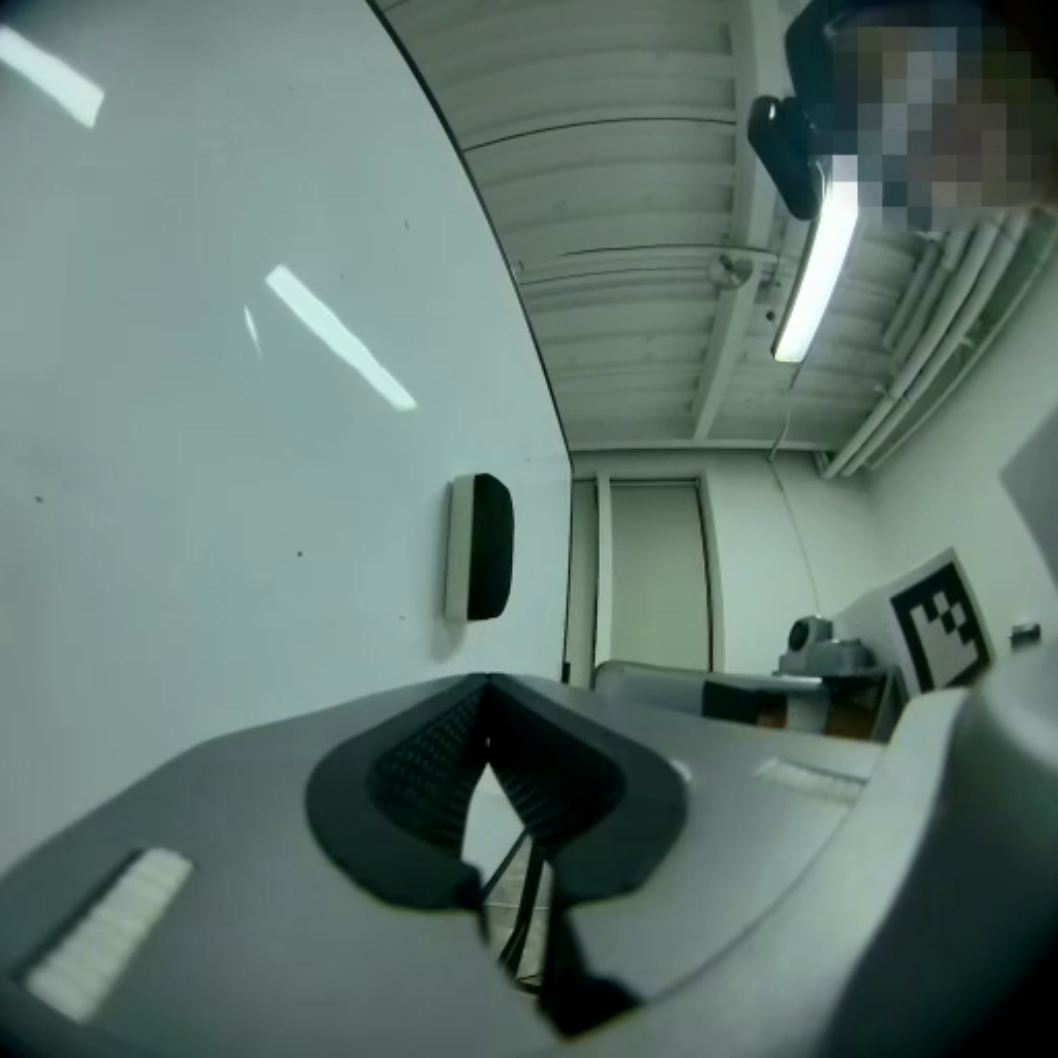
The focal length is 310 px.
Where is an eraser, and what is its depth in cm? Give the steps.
Pixel: (480, 548)
Edges: (477, 621), (483, 473)
Apparent span = √((483 − 477)² + (621 − 473)²) = 148 px
True span ≈ 10.6 cm
Depth = focal length × true span ÷ apparent span = 310 × 10.6 ÷ 148 = 22.2 cm
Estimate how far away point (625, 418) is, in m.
2.02
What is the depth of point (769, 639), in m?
1.38
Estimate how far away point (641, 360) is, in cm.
157.0
